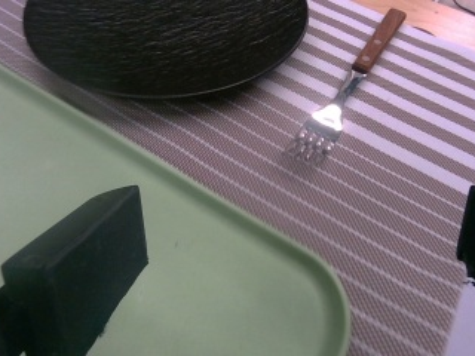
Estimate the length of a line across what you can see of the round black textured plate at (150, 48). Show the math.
True span ≈ 17.4 cm
Opposite edges: (31, 48), (294, 48)
Apparent span = 294 - 31 = 263 px
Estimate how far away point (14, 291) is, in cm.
5.6
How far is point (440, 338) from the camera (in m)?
0.156
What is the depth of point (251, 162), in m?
0.200
